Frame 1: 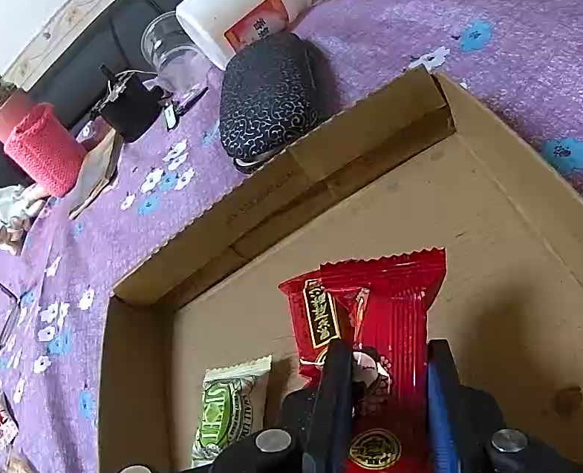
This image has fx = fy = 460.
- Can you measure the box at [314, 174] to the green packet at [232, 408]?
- 112 millimeters
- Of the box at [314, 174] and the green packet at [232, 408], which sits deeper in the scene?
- the box
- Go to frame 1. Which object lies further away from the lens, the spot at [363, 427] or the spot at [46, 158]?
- the spot at [46, 158]
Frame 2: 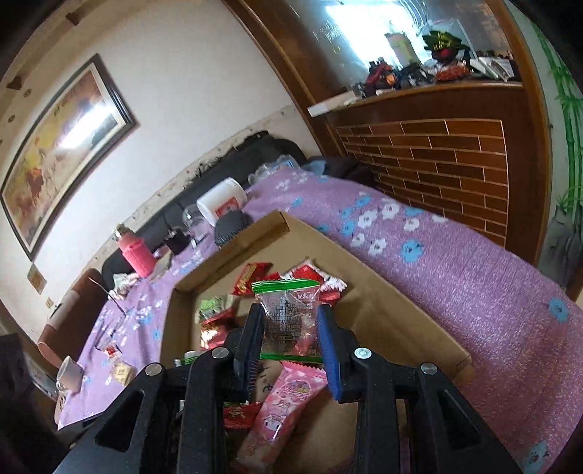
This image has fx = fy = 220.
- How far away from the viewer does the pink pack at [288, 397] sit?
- 121 millimeters
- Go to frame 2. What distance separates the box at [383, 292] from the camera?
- 142 millimeters
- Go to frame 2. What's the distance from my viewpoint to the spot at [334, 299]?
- 181 millimeters
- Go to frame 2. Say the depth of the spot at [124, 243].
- 545 millimeters
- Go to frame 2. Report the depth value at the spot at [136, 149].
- 1325 millimeters
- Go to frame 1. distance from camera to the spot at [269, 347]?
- 200 millimeters
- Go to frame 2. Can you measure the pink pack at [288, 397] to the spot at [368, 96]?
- 1042 millimeters
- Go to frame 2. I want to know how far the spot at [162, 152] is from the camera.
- 1416 millimeters
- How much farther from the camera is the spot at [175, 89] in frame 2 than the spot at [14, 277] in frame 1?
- 706 millimeters
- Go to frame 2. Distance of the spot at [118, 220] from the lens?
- 1471 millimeters
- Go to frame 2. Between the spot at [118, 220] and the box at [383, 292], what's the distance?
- 2017 millimeters
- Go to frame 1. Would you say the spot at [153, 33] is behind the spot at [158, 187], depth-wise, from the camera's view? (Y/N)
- Y
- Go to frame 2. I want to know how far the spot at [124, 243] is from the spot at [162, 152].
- 1243 millimeters
